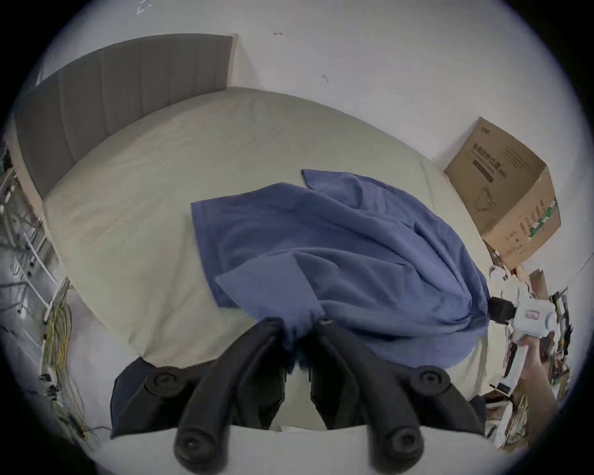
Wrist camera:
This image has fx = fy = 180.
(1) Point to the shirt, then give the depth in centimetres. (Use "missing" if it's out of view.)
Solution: (353, 244), 24 centimetres
